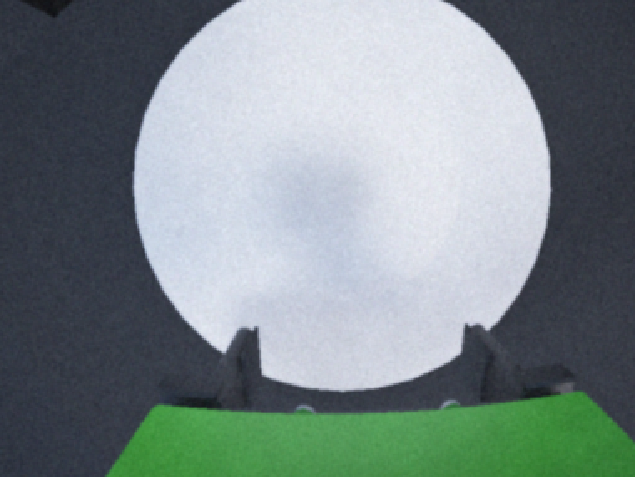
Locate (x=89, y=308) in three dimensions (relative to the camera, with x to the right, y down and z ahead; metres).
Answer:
(-0.136, 0.041, 0.208)

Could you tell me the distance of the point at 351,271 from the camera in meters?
0.194

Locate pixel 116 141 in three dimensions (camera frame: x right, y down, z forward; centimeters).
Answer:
(-10.9, -5.2, 19.3)

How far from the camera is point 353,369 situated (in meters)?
0.190

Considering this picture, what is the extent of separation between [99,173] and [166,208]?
0.054 meters

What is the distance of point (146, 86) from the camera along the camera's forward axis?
0.189 metres

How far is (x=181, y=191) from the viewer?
0.184m

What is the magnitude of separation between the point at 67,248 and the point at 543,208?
0.259 metres

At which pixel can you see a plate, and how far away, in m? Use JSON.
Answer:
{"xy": [343, 181], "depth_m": 0.188}

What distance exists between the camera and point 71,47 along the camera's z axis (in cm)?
18.6

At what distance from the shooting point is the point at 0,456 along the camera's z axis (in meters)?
1.252

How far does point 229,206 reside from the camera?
0.192 m

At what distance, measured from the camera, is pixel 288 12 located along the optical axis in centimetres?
16.7

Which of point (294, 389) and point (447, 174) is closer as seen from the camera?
point (447, 174)

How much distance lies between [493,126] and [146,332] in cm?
21.3

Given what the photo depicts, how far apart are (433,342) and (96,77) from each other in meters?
0.230
